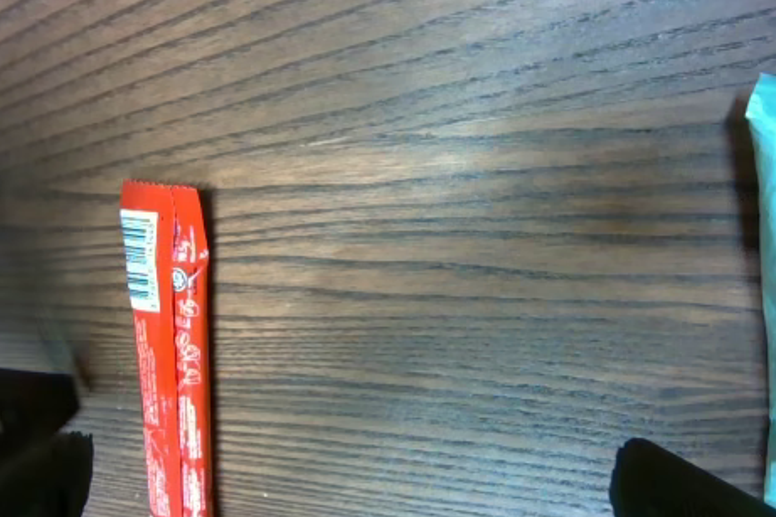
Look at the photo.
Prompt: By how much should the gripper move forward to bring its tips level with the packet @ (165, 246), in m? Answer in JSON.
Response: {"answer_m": 0.087}

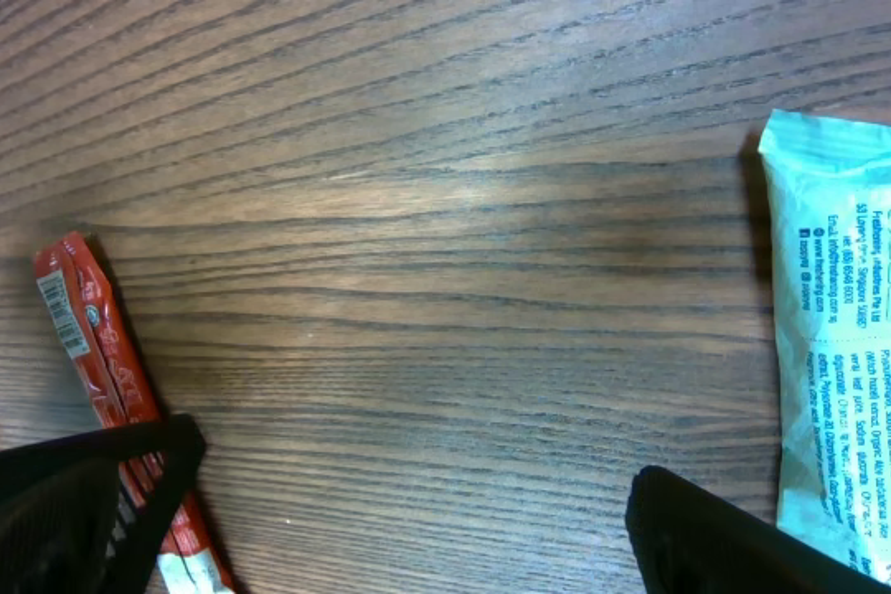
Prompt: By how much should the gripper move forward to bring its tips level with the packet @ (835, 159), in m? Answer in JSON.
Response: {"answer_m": 0.032}

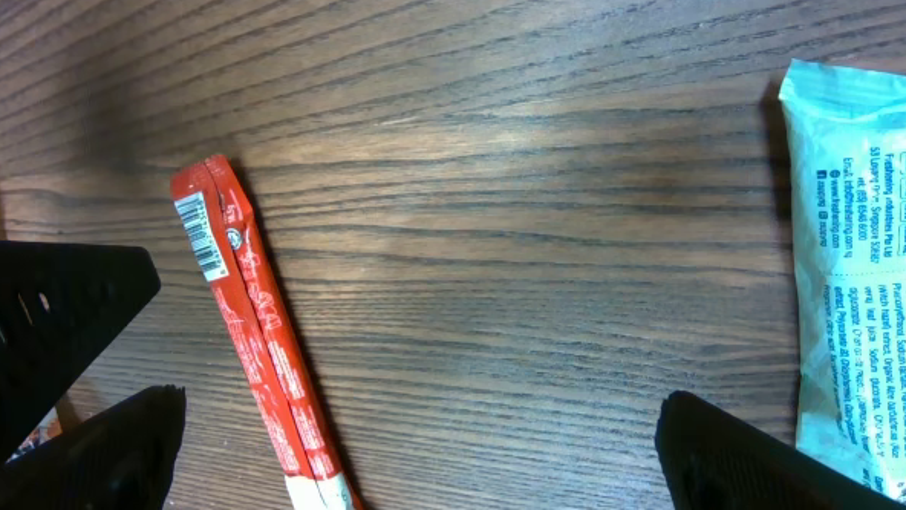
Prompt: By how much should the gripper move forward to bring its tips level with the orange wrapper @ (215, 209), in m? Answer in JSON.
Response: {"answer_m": 0.091}

